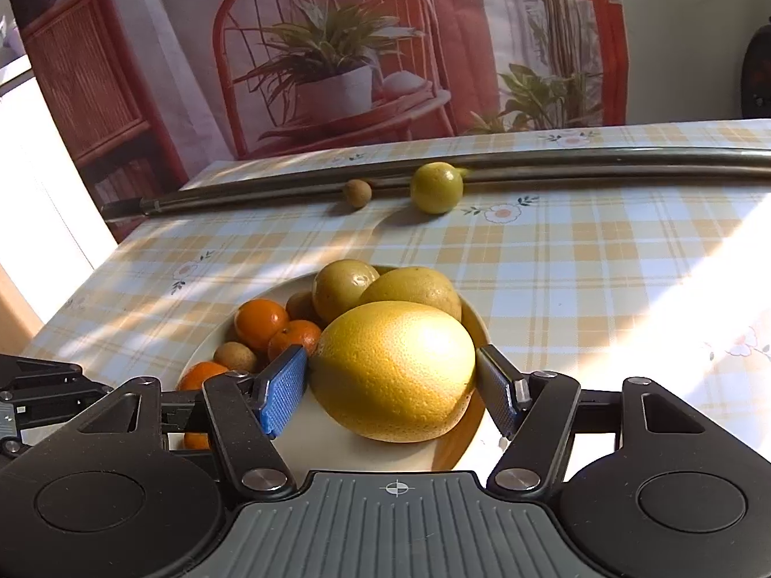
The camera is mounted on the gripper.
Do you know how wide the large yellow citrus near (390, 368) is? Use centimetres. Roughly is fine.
~5 centimeters.

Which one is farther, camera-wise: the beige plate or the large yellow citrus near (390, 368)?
The beige plate.

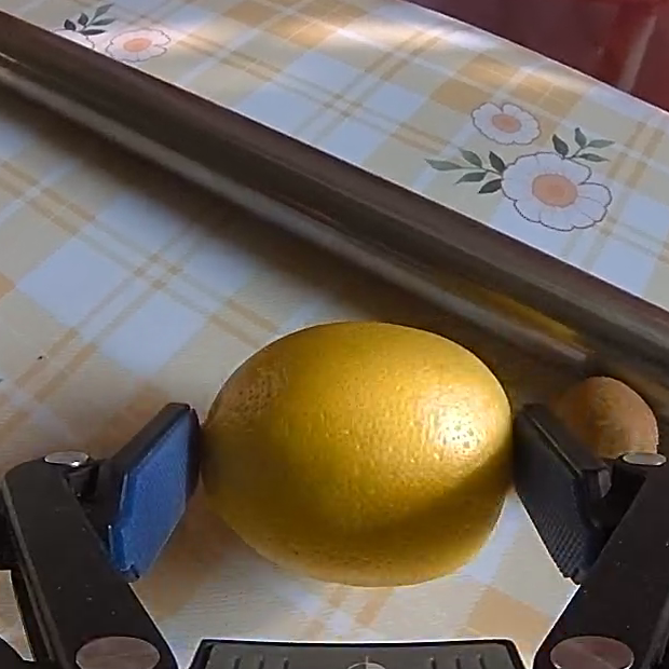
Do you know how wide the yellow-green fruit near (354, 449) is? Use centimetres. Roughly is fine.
~5 centimeters.

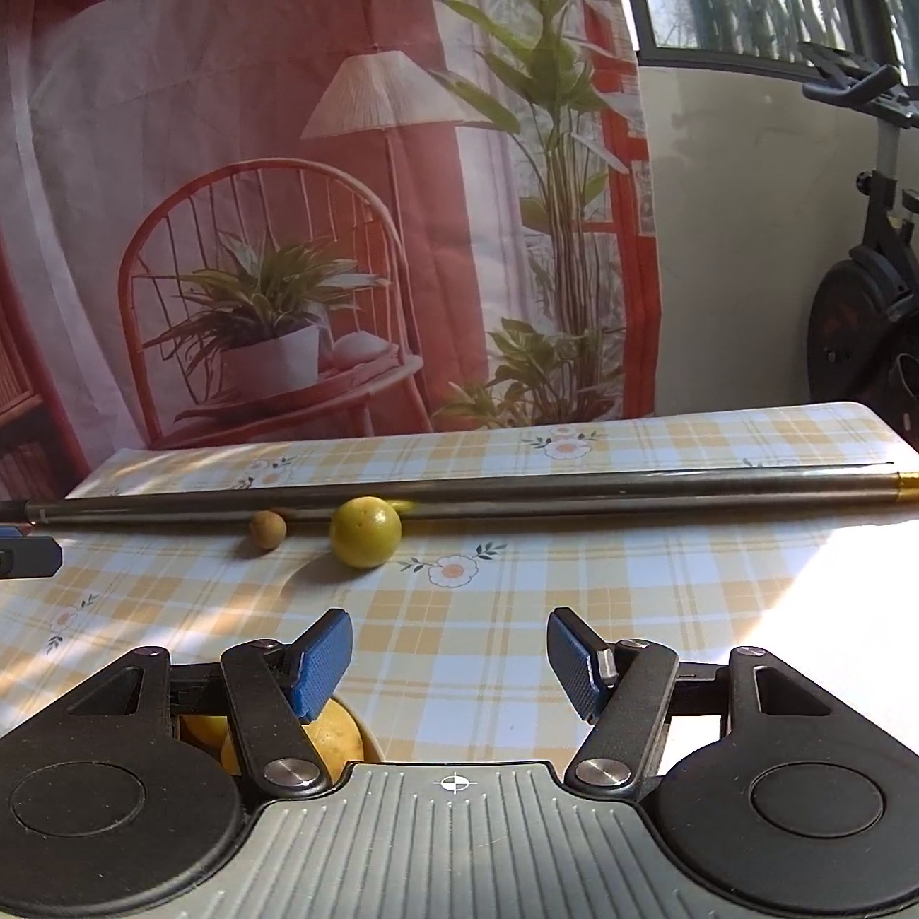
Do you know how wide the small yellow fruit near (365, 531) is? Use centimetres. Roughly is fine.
~5 centimeters.

